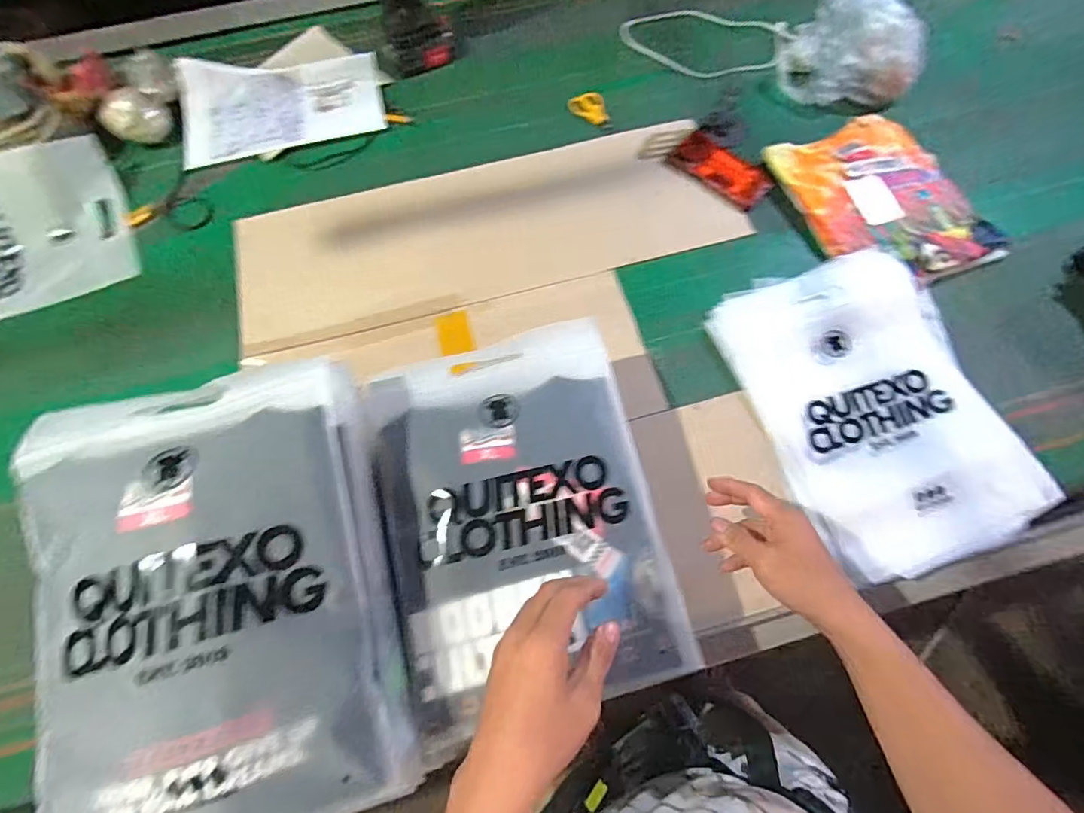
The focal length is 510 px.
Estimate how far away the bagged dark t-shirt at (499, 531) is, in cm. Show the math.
Opposite edges: (502, 341), (613, 696)
Real size ≈ 35.3 cm
Size in pixels = √((613 - 502)² + (696 - 341)²) = 372 px
Depth = focal length × real size / size in pixels = 510 × 35.3 / 372 = 48.4 cm
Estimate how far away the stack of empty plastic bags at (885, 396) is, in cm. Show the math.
Opposite edges: (773, 280), (963, 558)
Real size ≈ 42.1 cm
Size in pixels = √((963 - 773)² + (558 - 280)²) = 337 px
Depth = focal length × real size / size in pixels = 510 × 42.1 / 337 = 63.7 cm
